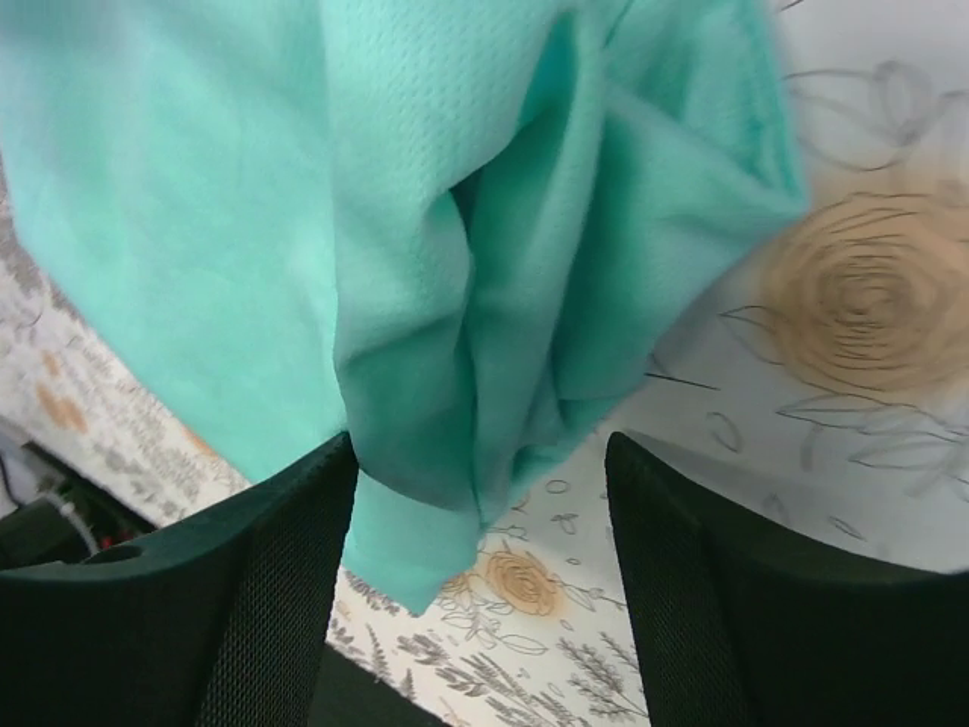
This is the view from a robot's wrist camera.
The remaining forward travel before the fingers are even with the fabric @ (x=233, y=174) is 0.06 m.
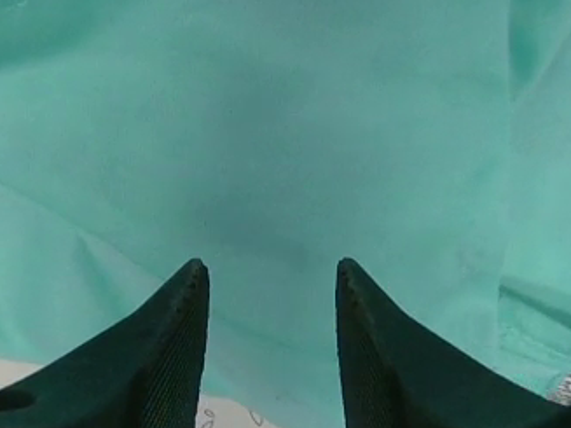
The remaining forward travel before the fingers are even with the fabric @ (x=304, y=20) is 0.07 m.
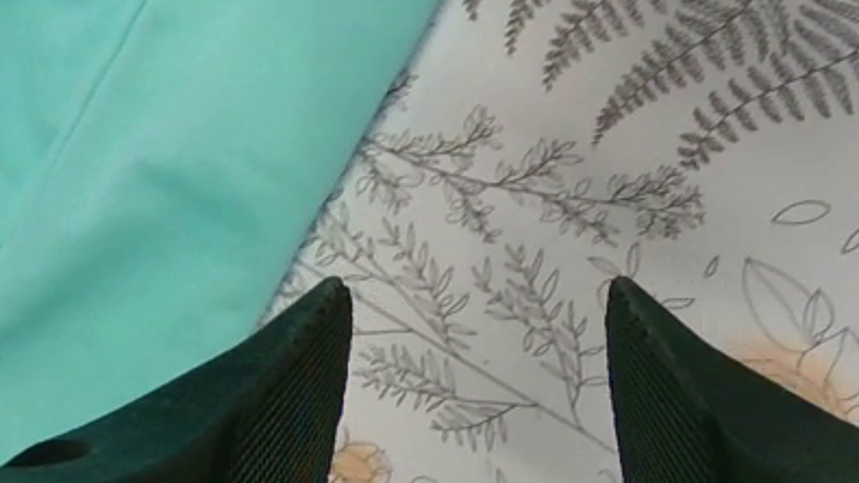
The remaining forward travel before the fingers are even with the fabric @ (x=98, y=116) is 0.10 m.
